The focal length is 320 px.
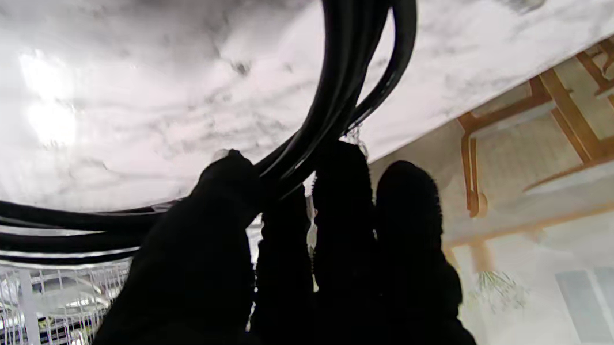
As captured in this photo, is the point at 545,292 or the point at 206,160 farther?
the point at 545,292

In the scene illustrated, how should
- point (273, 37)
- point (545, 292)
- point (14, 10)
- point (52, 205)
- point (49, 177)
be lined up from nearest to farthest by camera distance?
point (14, 10)
point (273, 37)
point (49, 177)
point (52, 205)
point (545, 292)

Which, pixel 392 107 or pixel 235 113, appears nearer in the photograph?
pixel 235 113

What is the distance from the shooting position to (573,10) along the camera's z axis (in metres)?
0.209

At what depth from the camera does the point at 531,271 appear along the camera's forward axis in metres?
0.483

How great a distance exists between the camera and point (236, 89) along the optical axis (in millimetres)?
171

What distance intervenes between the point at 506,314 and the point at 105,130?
59.7 cm

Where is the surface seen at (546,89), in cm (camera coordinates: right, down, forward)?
(36.6, -12.6, 51.2)

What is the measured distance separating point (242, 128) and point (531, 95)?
51.0 cm

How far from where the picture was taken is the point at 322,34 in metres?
0.151

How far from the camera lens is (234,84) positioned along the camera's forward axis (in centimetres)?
16.5

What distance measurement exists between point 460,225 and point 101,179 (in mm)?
560

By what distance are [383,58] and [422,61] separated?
0.122ft

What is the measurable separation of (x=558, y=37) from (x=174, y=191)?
0.336m

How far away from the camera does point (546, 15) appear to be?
20.3 cm

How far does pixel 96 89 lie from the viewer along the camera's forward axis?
13.5 centimetres

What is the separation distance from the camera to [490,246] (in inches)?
20.99

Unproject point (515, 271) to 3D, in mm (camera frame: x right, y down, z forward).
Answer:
(326, 157, 500)

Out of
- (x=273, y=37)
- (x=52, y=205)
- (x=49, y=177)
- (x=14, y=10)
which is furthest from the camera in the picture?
(x=52, y=205)

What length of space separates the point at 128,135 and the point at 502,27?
23.0 cm

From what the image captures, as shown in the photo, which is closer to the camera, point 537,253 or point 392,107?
point 392,107

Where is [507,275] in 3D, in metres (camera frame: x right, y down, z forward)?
(0.318, 0.166, 0.508)

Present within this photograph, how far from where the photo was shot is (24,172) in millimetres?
178
